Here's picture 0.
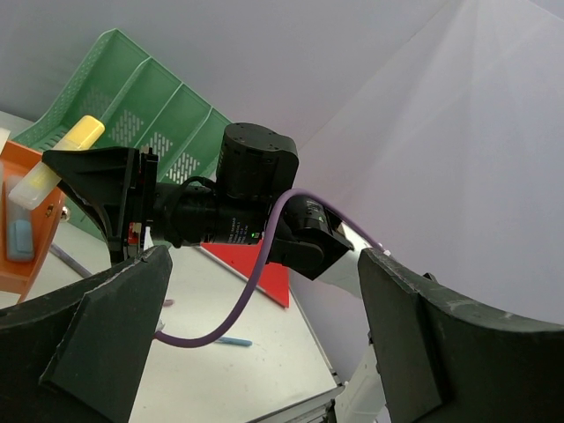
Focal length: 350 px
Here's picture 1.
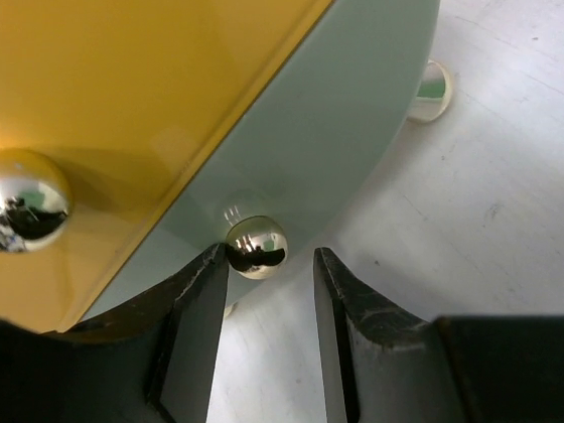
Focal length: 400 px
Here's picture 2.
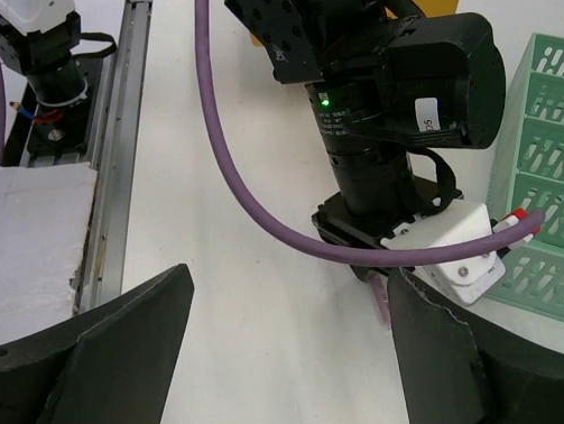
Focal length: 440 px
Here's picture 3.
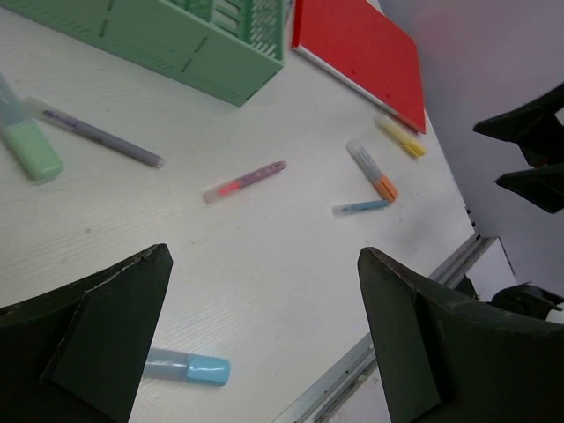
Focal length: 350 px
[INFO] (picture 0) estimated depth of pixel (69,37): 26.4 inches
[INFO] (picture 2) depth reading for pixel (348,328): 15.5 inches
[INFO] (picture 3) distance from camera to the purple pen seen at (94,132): 12.1 inches
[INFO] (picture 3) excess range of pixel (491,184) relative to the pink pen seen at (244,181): 13.2 inches
